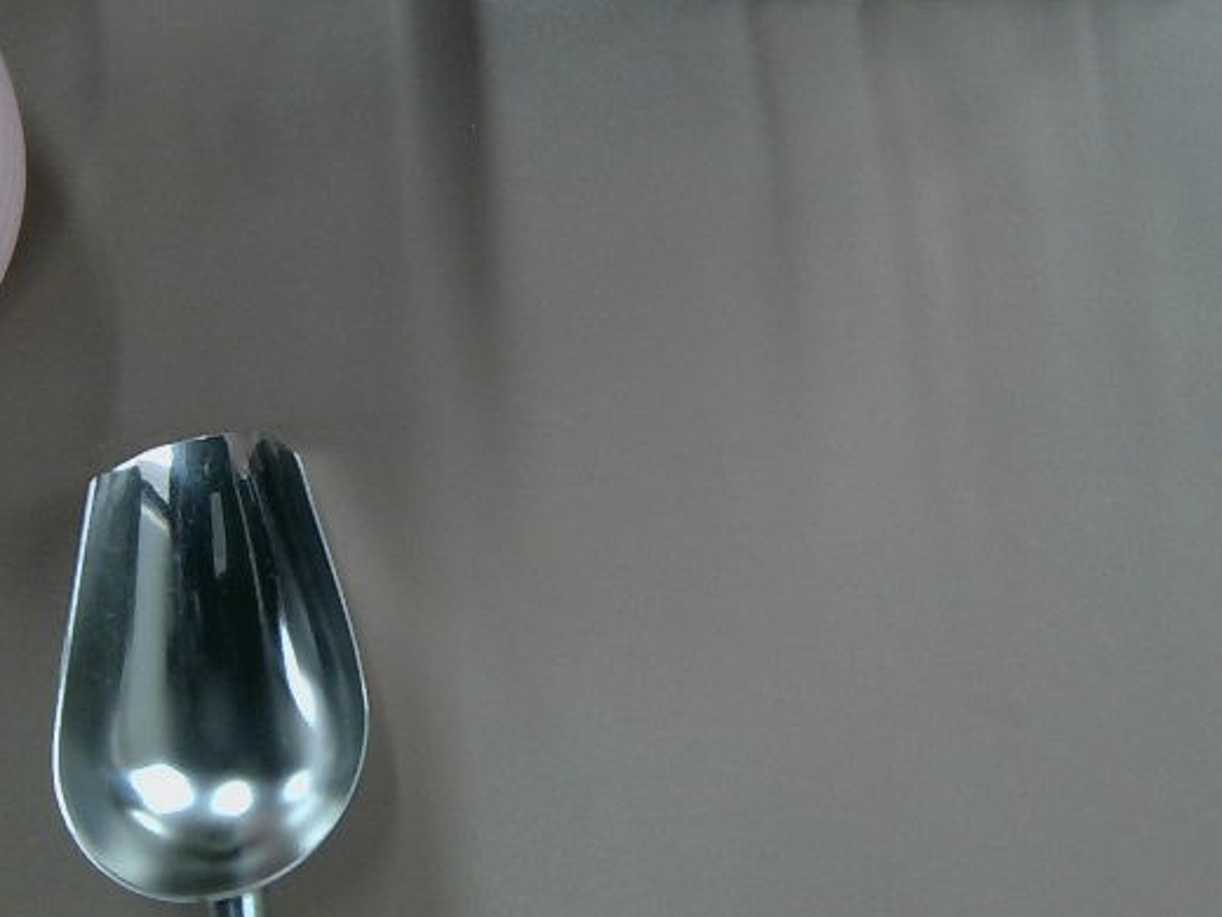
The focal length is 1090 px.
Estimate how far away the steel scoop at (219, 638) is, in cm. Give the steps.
Actual size ≈ 14.5 cm
Edge pixels: (191, 899), (242, 439)
Apparent size = √((242 − 191)² + (899 − 439)²) = 463 px
Distance from the camera = focal length × actual size / apparent size = 1090 × 14.5 / 463 = 34.1 cm
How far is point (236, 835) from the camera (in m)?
0.338
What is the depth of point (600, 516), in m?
0.385
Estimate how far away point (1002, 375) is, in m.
0.394
